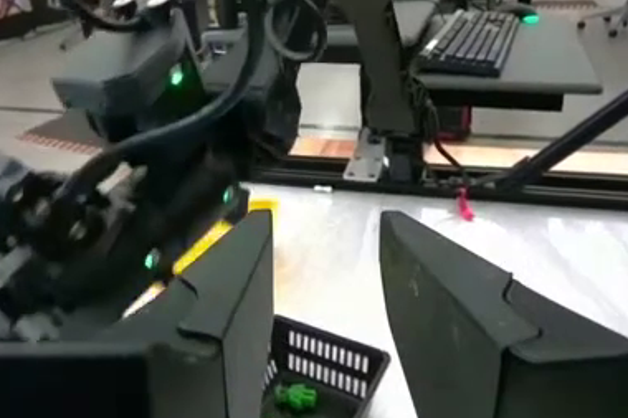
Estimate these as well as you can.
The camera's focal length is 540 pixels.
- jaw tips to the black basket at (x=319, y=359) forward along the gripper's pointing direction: 27 cm
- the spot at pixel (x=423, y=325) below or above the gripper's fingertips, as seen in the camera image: below
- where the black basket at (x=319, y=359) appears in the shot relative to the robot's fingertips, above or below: below
